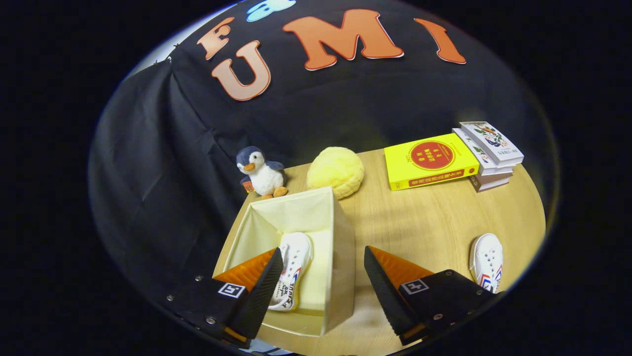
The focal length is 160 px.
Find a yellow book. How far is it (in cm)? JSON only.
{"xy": [433, 159], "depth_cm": 36.6}
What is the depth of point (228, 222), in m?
0.85
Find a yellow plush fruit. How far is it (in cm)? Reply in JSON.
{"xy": [336, 168], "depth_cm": 40.5}
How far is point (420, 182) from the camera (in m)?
0.37
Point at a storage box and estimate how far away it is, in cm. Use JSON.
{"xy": [306, 211], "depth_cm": 32.8}
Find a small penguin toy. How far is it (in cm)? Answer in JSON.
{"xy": [262, 171], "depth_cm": 52.6}
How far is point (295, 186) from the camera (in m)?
0.61
